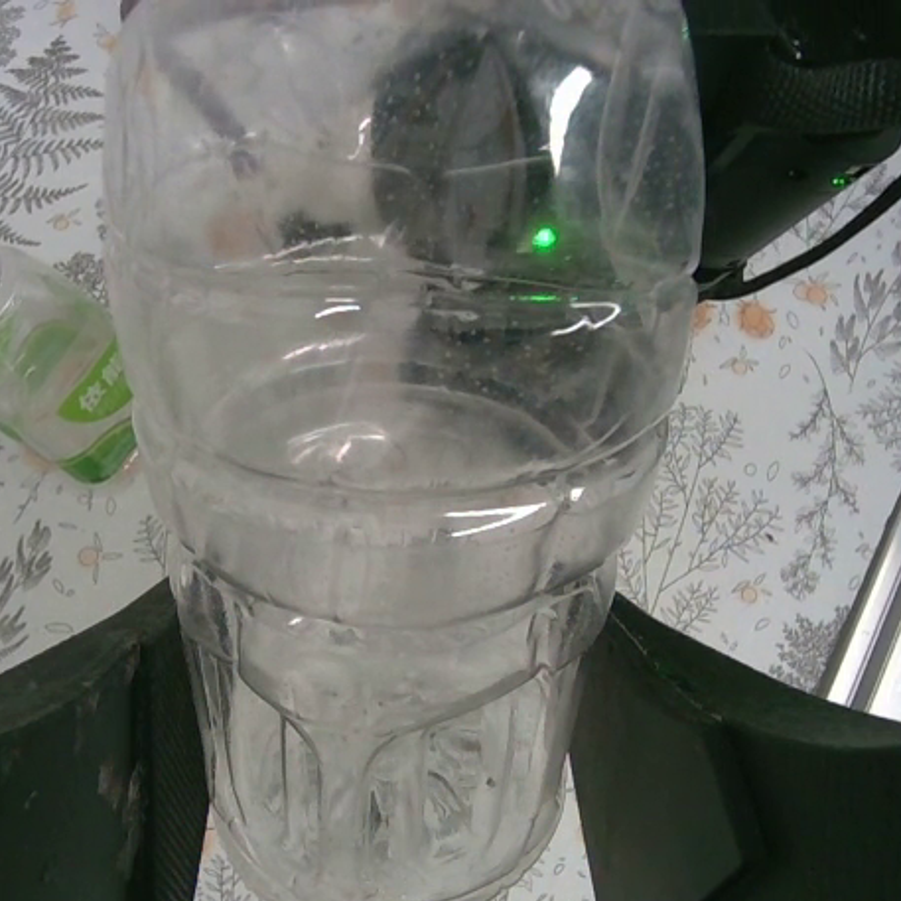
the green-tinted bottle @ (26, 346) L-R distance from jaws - Left 123 millimetres
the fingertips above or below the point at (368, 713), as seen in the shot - Above
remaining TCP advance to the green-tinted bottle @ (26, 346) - 118 millimetres
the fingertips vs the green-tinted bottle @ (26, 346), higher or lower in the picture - Lower
